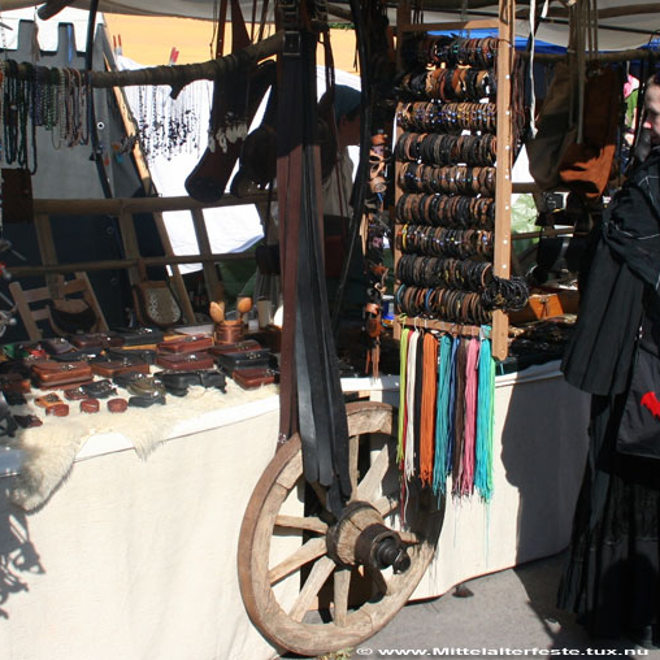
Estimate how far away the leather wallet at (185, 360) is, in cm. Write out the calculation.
Endpoints: (156, 363), (214, 360)
Actual size ≈ 19.0 cm
Size in pixels = √((214 - 156)² + (363 - 360)²) = 58 px
Focal length ≈ 990 px
Distance = focal length · actual size / size in pixels = 990 · 19.0 / 58 = 324.3 cm
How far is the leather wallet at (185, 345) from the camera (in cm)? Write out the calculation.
Endpoints: (156, 346), (214, 343)
Actual size ≈ 19.8 cm
Size in pixels = √((214 - 156)² + (346 - 343)²) = 58 px
Distance = focal length · actual size / size in pixels = 990 · 19.8 / 58 = 338.0 cm
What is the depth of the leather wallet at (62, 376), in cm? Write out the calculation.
Endpoints: (31, 375), (93, 372)
Actual size ≈ 18.6 cm
Size in pixels = √((93 - 31)² + (375 - 372)²) = 62 px
Distance = focal length · actual size / size in pixels = 990 · 18.6 / 62 = 297.0 cm
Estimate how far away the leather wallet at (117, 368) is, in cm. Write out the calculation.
Endpoints: (92, 370), (150, 367)
Actual size ≈ 18.3 cm
Size in pixels = √((150 - 92)² + (370 - 367)²) = 58 px
Distance = focal length · actual size / size in pixels = 990 · 18.3 / 58 = 312.4 cm
